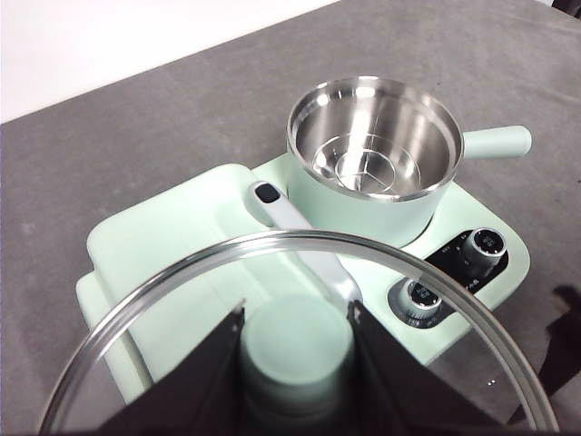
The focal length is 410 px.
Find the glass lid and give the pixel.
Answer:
[137,337]

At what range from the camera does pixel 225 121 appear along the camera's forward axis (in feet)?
1.904

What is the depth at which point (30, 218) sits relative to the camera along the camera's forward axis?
475 mm

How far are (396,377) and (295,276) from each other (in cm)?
26.3

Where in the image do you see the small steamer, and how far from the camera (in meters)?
[374, 154], 0.442 meters

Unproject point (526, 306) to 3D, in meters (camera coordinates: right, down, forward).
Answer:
(0.237, 0.091, 0.428)

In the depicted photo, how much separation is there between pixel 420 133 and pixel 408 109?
28 mm

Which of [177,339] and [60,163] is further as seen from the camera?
[60,163]

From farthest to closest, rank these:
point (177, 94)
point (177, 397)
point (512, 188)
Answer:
point (177, 94) → point (512, 188) → point (177, 397)

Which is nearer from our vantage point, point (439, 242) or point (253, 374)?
point (253, 374)

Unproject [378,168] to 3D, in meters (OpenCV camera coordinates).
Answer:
(0.087, -0.054, 0.443)

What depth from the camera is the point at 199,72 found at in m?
0.645

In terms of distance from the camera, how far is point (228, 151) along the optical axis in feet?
1.792

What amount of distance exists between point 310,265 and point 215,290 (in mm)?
84

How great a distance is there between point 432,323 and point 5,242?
45.2cm

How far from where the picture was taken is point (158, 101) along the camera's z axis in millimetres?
602

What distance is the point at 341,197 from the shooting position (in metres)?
0.336

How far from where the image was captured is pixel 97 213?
18.96 inches

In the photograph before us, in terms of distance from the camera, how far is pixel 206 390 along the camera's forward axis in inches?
3.09
